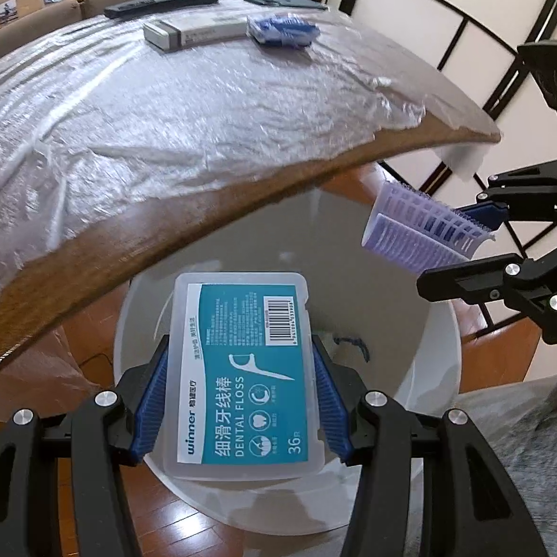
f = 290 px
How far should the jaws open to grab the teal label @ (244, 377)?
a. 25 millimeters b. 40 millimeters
b

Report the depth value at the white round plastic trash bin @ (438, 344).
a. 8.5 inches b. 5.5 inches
a

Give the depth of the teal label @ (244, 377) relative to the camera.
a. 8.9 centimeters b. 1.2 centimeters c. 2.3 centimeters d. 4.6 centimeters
a

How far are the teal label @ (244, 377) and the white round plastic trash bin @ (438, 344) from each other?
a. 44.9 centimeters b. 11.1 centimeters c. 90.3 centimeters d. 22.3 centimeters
d

